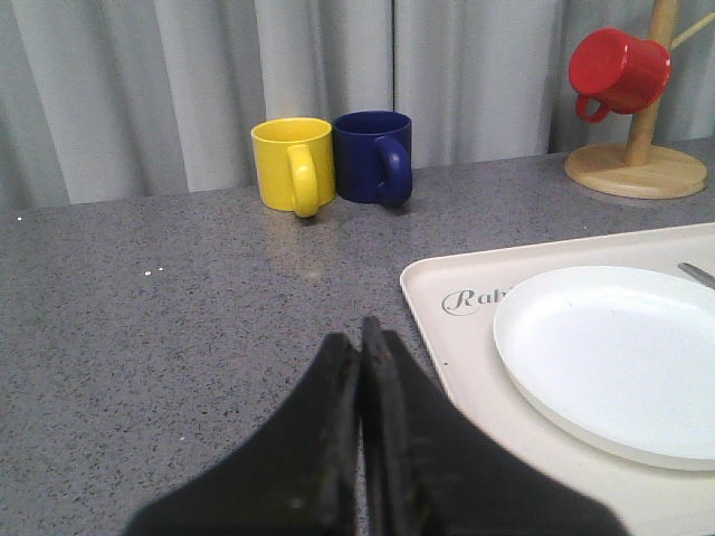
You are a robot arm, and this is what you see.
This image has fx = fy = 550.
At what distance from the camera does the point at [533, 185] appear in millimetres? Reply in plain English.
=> It's roughly 630 millimetres from the lens.
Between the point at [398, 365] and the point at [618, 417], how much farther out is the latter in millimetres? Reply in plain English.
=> 224 millimetres farther.
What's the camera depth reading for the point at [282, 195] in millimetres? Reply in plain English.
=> Somewhere near 595 millimetres.
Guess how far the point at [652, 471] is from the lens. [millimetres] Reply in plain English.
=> Roughly 294 millimetres.
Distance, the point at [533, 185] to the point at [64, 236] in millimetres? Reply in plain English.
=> Straight line: 515 millimetres.
